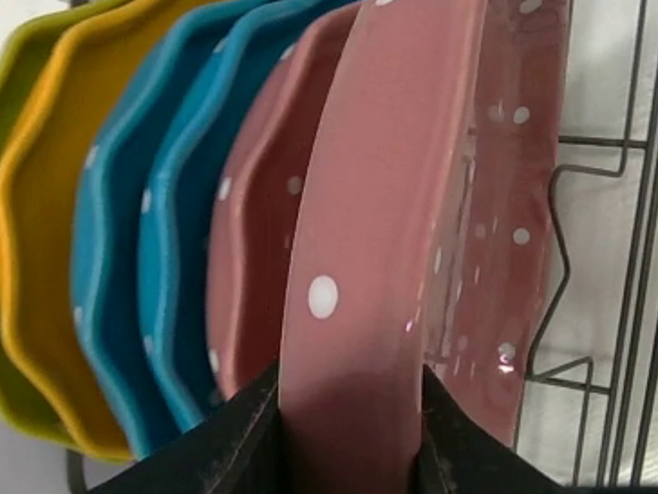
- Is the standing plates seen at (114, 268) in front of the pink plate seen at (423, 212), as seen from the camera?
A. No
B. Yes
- A
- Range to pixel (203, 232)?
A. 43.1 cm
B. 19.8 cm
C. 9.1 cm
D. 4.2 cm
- B
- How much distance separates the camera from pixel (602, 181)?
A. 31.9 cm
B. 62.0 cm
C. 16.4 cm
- A
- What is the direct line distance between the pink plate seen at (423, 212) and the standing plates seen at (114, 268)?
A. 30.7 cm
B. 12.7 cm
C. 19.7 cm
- B
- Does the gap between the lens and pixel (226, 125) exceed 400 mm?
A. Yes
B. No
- B
